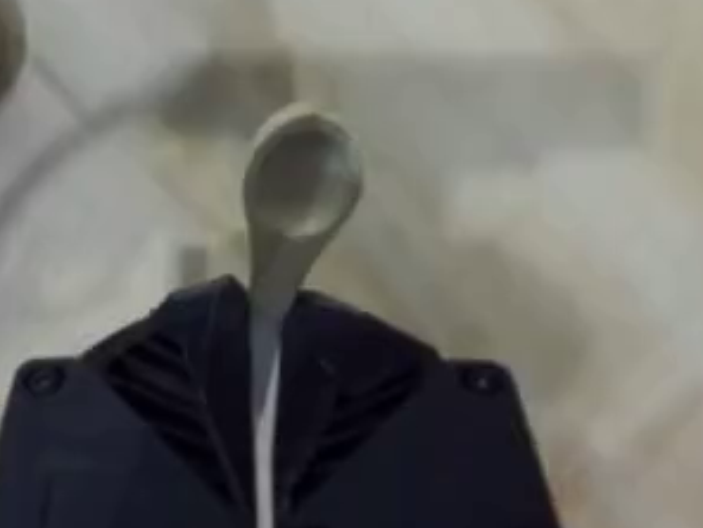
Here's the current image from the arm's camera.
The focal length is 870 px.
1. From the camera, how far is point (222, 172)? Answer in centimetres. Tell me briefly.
Point (222, 172) appears at a camera distance of 29.2 cm.
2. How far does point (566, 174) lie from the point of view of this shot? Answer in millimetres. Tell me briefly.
Point (566, 174) sits 312 mm from the camera.
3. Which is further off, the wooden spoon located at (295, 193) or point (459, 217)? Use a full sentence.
Of the wooden spoon located at (295, 193) and point (459, 217), the one sitting further away is point (459, 217).
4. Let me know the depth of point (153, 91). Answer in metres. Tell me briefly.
Looking through the camera, point (153, 91) is about 0.284 m away.
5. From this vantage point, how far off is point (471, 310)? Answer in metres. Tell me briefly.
From the lens, point (471, 310) is about 0.315 m away.
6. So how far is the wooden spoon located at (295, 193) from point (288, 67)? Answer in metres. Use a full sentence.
Taking depth into account, the wooden spoon located at (295, 193) and point (288, 67) are 0.106 m apart.
